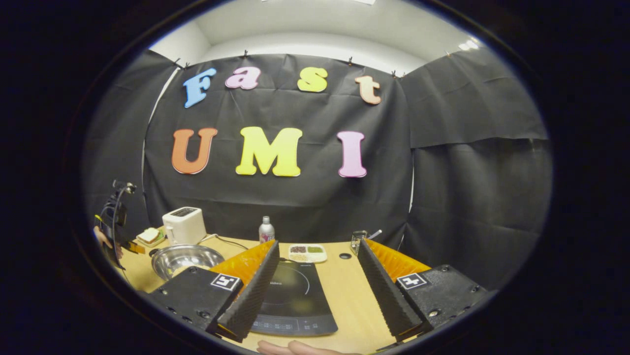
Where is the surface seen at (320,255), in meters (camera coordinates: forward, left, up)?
(0.605, -0.019, -0.357)

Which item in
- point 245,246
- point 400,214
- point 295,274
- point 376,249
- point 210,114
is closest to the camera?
point 376,249

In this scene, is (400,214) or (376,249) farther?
(400,214)

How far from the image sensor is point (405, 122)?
959 millimetres

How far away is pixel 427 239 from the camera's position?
0.709 meters

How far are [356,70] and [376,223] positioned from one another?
4.504 ft

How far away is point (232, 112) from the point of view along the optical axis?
771 millimetres

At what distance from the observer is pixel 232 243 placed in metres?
0.649

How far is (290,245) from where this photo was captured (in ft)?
2.257

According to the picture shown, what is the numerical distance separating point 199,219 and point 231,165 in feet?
1.250

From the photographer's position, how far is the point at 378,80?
1.001m

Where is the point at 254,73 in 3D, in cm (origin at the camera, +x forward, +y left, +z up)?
(77.7, 42.5, 84.0)

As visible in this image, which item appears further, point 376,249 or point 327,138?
point 327,138

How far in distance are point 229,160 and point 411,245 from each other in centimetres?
128.1

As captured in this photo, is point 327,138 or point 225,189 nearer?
point 225,189

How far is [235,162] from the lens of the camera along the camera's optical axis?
0.798 m

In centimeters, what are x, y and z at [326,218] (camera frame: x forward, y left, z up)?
(87.8, -5.9, -24.0)

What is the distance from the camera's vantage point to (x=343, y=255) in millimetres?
612

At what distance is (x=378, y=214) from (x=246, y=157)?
2.875 ft

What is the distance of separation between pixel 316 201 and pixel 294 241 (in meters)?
0.304

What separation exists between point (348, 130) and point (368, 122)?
0.164 meters

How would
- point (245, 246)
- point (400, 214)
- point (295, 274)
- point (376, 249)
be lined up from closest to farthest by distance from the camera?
point (376, 249), point (295, 274), point (245, 246), point (400, 214)

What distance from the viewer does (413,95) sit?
0.888m
